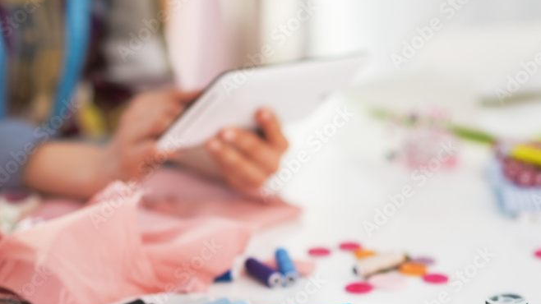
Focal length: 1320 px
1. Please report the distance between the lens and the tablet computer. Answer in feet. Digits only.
4
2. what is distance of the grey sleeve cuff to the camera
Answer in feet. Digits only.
5
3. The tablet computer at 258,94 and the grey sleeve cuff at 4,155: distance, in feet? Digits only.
1
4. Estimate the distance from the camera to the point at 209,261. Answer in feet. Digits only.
4
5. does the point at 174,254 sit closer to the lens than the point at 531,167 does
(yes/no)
yes
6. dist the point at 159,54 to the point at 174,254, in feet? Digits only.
2
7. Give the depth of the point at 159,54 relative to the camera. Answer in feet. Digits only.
6
